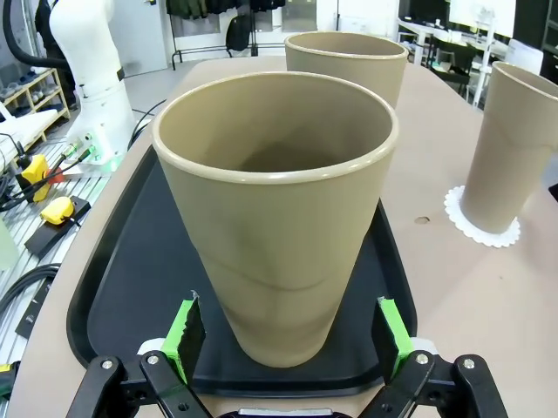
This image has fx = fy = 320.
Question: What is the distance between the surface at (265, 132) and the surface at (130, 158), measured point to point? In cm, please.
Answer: 30.3

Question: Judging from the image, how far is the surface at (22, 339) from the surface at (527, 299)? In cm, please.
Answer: 62.6

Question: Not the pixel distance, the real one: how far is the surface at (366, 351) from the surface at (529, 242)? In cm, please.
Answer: 22.9

